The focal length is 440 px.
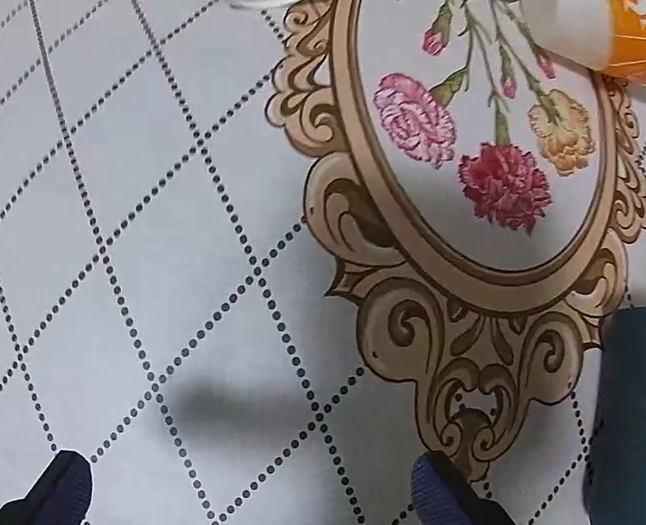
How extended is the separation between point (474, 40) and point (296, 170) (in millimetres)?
131

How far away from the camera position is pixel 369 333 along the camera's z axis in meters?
0.178

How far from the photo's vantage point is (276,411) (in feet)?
0.555

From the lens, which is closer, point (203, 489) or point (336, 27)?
point (203, 489)

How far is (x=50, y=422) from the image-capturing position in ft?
0.519

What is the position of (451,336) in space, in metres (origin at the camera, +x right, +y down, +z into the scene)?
(0.056, 0.030, 0.181)

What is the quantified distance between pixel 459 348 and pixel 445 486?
0.319 ft

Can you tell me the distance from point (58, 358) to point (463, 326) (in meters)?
0.179

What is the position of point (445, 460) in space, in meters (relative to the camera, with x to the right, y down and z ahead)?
(0.033, 0.049, 0.101)

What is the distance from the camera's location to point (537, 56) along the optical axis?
0.215 m

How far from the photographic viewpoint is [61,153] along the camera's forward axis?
0.181 metres

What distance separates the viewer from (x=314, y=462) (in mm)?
167

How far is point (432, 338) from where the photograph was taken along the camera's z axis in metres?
0.181

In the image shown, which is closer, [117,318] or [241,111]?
[117,318]

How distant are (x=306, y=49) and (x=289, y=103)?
0.034 m

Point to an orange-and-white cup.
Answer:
(603,24)

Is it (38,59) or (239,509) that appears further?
(38,59)

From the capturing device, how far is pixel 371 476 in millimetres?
168
